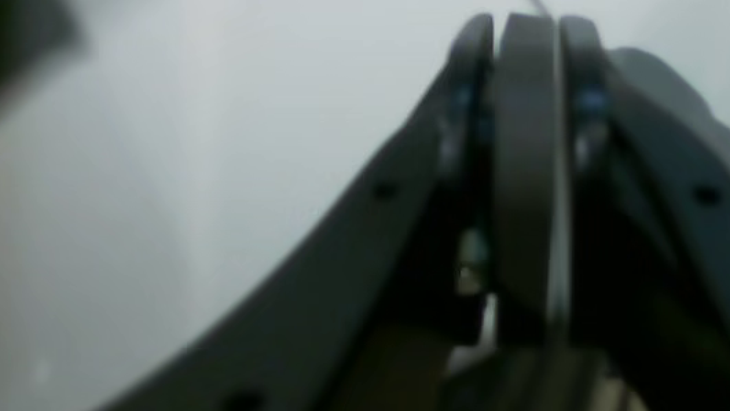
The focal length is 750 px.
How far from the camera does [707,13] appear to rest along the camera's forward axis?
123 mm

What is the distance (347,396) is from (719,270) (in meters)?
0.04

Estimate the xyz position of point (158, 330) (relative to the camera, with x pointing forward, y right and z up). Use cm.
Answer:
(18.8, -4.4, -2.7)

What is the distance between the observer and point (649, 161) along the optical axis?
80 mm

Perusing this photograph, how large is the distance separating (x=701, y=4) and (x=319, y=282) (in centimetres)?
9.1

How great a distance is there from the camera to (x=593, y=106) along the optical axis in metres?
0.09

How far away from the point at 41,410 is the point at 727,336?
0.624ft

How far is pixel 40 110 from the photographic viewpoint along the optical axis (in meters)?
0.18

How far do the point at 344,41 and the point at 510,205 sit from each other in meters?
0.07

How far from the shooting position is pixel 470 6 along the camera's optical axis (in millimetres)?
137

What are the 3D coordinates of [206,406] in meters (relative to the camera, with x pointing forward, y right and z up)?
(0.061, -0.011, -0.015)

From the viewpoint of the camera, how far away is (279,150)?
160 millimetres

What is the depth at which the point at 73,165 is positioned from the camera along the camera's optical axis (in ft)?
0.60

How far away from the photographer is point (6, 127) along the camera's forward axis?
0.617 ft

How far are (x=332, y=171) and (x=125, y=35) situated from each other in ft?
0.17

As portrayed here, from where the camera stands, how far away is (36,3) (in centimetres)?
17.6

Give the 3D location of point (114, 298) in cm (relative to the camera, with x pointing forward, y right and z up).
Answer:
(19.0, -5.4, -2.0)

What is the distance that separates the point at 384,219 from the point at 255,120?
0.09 meters
